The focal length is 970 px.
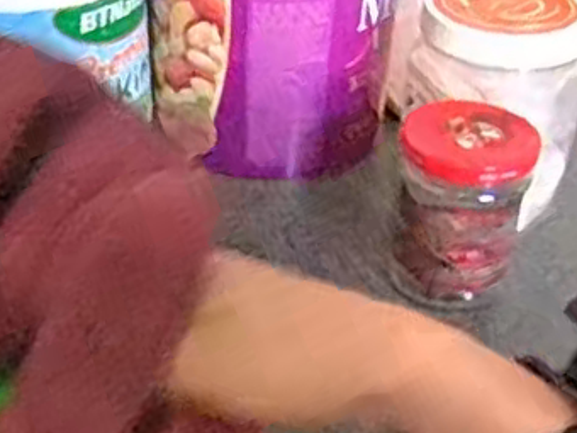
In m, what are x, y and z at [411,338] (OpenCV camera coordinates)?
(0.038, 0.038, 0.307)

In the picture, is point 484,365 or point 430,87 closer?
point 484,365

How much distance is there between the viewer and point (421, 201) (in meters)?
0.48

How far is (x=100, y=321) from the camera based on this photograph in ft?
0.92

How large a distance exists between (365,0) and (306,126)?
81mm

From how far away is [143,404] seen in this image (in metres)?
0.29

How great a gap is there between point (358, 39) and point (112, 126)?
269mm

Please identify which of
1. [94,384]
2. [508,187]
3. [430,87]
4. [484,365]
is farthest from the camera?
[430,87]

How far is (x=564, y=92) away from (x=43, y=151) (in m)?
0.32

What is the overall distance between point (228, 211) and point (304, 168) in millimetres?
54

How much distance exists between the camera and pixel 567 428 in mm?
293

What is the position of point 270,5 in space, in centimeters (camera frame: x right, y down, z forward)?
(-1.0, -11.5, 53.1)

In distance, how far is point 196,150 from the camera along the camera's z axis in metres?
0.59

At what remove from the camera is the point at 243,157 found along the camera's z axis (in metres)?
0.58

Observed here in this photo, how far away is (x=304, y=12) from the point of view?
53.6 cm

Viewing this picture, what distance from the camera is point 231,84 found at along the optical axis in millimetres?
557

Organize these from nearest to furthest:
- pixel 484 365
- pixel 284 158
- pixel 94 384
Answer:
pixel 94 384
pixel 484 365
pixel 284 158

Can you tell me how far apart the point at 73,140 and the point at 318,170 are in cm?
29.2

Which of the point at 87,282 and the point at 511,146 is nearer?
the point at 87,282

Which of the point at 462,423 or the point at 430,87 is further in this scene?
the point at 430,87

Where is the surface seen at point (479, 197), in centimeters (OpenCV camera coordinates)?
(8.9, -0.9, 46.5)

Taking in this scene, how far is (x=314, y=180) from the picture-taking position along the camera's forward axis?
1.968 ft

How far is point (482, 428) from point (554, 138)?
11.14 inches
